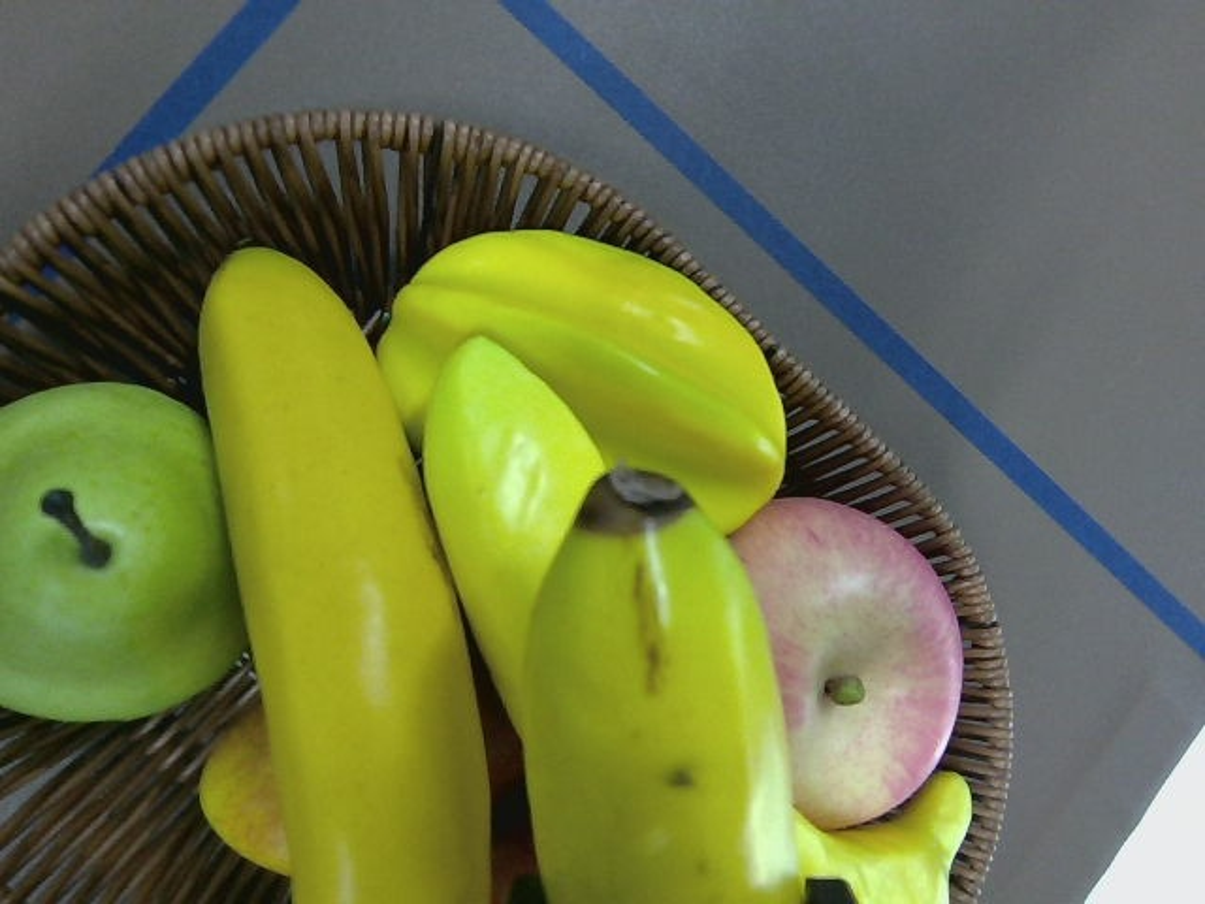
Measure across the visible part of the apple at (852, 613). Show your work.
Actual size ≈ 7.5 cm
Edge pixels: (825, 502), (899, 805)
Size in pixels = √((899 − 825)² + (805 − 502)²) = 312 px
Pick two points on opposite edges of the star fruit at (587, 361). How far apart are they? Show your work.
Actual size ≈ 9.7 cm
Edge pixels: (400, 296), (786, 430)
Size in pixels = √((786 − 400)² + (430 − 296)²) = 409 px
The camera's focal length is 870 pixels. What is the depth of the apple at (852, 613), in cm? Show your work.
Distance = focal length × actual size / size in pixels = 870 × 7.5 / 312 = 20.9 cm
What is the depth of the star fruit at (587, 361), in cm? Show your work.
Distance = focal length × actual size / size in pixels = 870 × 9.7 / 409 = 20.6 cm
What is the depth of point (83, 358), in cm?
21.4
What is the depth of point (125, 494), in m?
0.172
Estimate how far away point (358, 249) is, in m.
0.230
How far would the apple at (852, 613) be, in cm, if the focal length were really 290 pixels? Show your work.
Distance = focal length × actual size / size in pixels = 290 × 7.5 / 312 = 7.0 cm
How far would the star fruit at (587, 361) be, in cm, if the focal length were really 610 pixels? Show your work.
Distance = focal length × actual size / size in pixels = 610 × 9.7 / 409 = 14.5 cm
